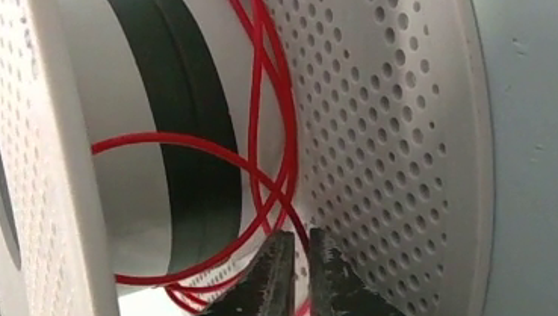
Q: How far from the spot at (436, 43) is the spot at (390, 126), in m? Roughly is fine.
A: approx. 0.02 m
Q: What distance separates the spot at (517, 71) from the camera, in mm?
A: approx. 98 mm
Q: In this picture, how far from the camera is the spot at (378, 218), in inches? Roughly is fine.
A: approx. 5 in
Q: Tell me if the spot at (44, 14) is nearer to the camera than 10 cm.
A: yes
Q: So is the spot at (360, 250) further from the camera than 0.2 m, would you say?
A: no
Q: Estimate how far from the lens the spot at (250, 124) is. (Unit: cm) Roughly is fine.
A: approx. 16 cm
